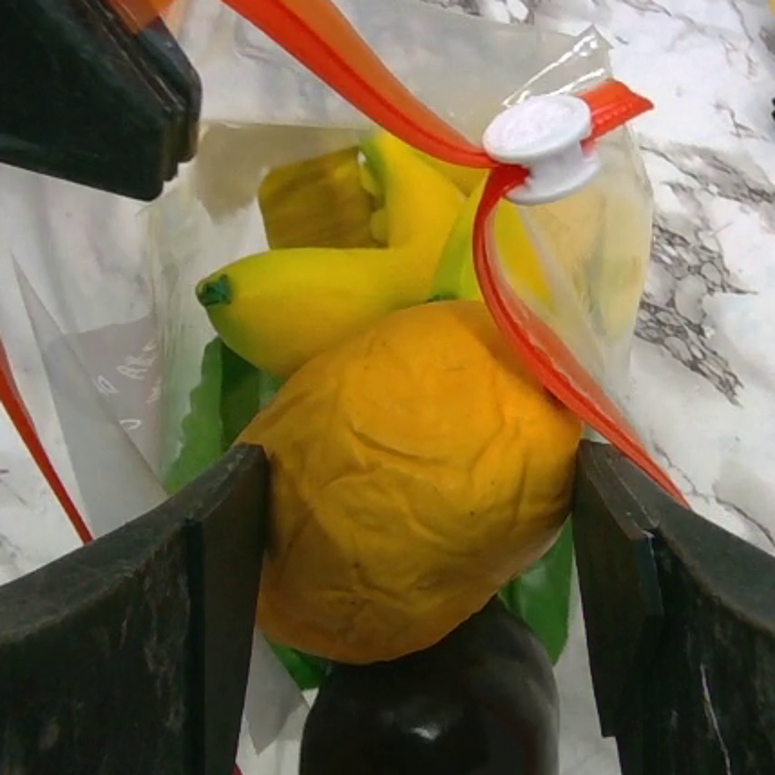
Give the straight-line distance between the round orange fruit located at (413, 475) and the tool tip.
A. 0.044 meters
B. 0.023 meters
B. 0.023 meters
